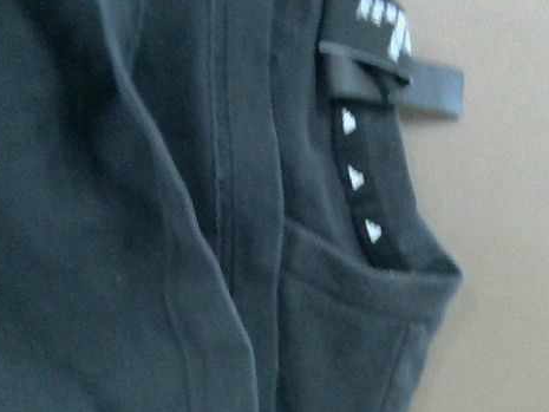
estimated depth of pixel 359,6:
7.0 inches
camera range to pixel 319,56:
7.0 inches
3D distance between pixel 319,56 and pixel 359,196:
1.9 inches
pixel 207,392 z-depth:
6.7 inches
